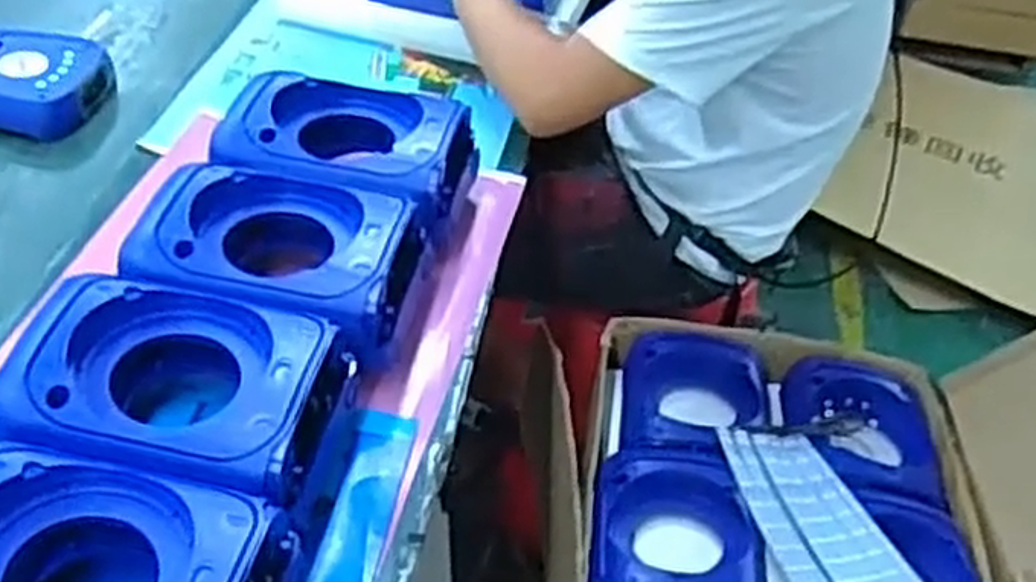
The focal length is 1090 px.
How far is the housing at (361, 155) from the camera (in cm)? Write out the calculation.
Edges: (237, 97), (471, 179)
Actual span ≈ 23.6 cm
Span in the image = √((471 − 237)² + (179 − 97)²) = 248 px
Distance from the camera = focal length × actual span ÷ span in the image = 1090 × 23.6 ÷ 248 = 103.7 cm
